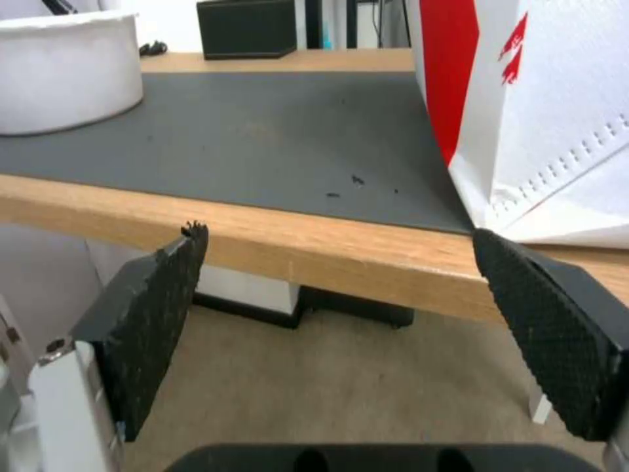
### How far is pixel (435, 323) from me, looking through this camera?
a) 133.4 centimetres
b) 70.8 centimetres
a

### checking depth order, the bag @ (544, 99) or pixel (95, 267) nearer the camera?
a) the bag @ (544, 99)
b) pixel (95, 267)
a

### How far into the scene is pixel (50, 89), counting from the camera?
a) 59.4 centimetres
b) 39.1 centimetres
b

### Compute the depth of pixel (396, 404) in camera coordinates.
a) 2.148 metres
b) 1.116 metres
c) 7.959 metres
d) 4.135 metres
b

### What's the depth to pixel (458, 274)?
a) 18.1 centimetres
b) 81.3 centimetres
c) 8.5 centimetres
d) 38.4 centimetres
a

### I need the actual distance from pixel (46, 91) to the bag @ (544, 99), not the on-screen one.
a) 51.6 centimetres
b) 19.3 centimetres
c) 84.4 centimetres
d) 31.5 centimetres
a

